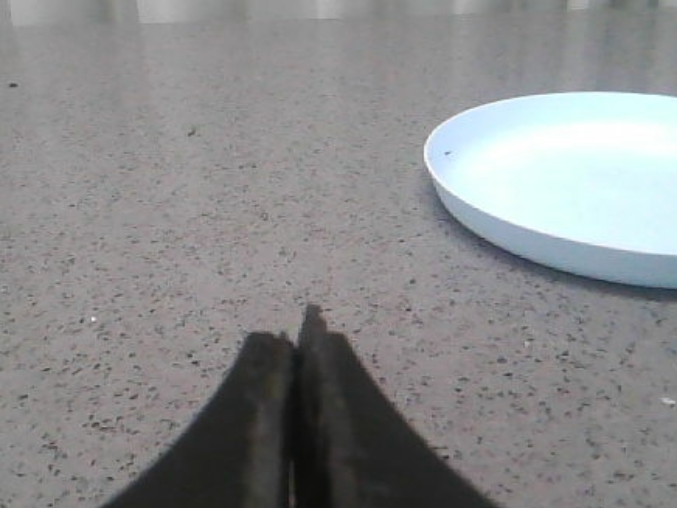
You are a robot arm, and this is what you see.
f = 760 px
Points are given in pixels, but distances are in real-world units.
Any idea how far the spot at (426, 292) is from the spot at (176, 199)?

About 0.142 metres.

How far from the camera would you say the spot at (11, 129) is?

About 0.462 metres.

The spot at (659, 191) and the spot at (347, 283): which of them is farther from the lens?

The spot at (659, 191).

